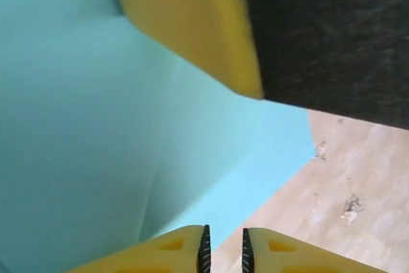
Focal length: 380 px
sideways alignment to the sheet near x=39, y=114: Left 40 mm.
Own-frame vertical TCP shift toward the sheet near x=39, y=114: Up.
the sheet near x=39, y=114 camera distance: 79 mm.
